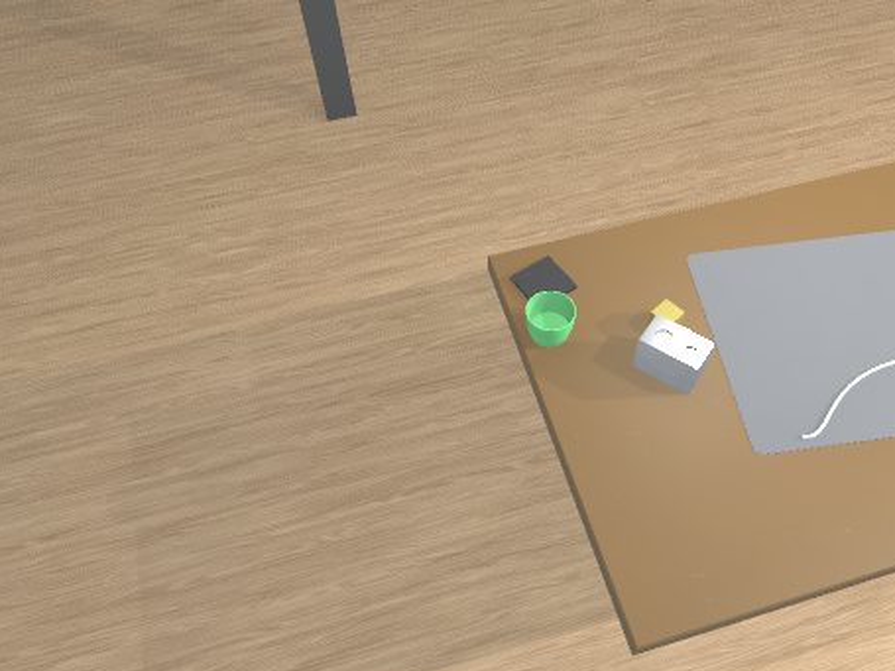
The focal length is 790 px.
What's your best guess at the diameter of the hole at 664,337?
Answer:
around 2 centimeters
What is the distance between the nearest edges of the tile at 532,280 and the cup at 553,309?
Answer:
around 1 centimeter
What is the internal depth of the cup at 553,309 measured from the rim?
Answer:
around 4 centimeters
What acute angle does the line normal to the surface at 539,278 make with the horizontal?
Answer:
around 90°
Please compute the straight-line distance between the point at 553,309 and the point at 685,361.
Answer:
around 18 centimeters
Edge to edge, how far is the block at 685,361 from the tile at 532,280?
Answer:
around 12 centimeters
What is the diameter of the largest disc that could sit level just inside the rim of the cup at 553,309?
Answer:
around 6 centimeters
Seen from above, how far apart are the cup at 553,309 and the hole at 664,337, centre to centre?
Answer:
around 14 centimeters
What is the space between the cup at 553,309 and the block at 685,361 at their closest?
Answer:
around 8 centimeters
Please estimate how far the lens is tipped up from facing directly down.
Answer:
around 35°
